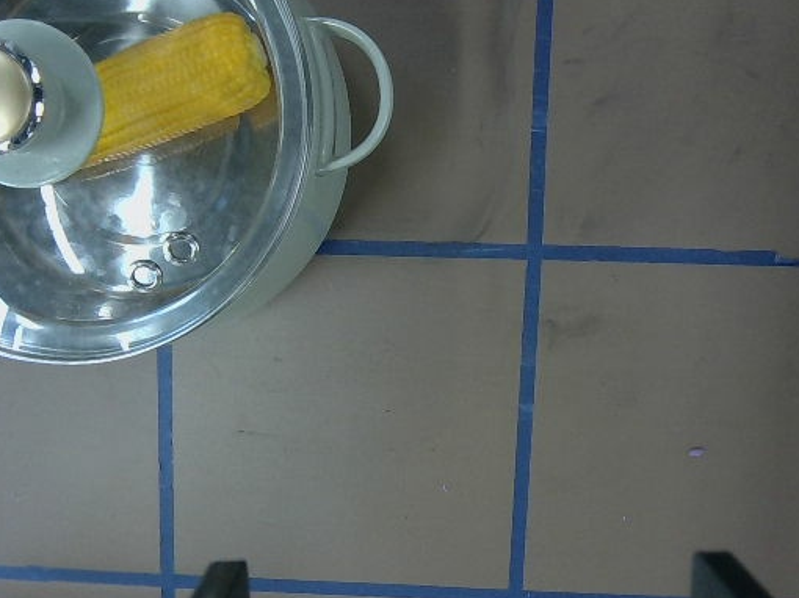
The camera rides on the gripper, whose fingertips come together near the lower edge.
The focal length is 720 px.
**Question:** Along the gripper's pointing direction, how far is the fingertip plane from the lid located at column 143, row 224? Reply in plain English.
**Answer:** Along where the gripper points, the separation between its tips and the lid located at column 143, row 224 is 273 mm.

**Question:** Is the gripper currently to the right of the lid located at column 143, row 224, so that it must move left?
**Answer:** Yes.

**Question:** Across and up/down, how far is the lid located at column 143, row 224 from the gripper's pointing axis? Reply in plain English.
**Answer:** To line the gripper up with the lid located at column 143, row 224 in its own frame, it should move 170 mm left and 80 mm up.

